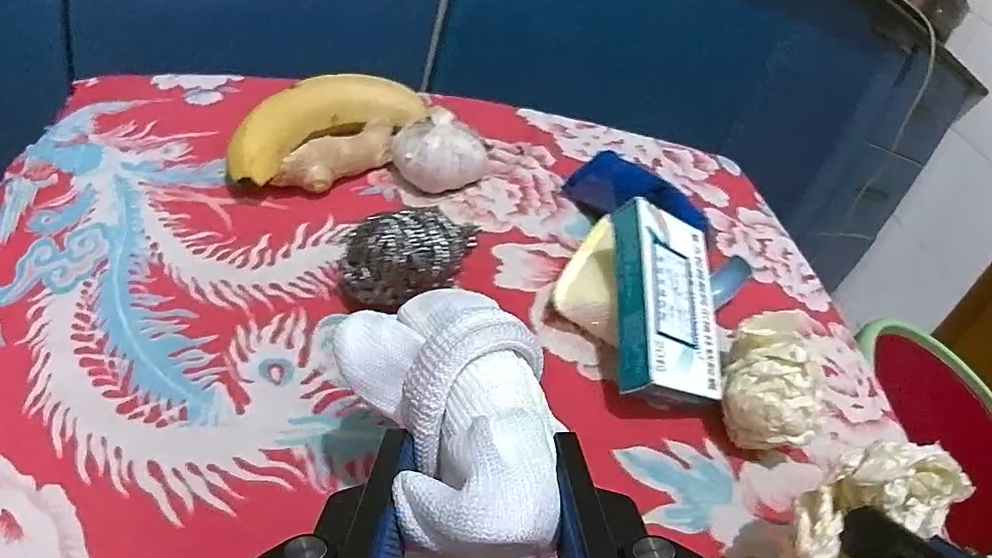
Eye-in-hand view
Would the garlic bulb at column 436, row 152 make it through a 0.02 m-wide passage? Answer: No
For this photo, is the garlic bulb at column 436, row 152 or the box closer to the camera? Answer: The nearer to the camera, of the garlic bulb at column 436, row 152 and the box, is the box.
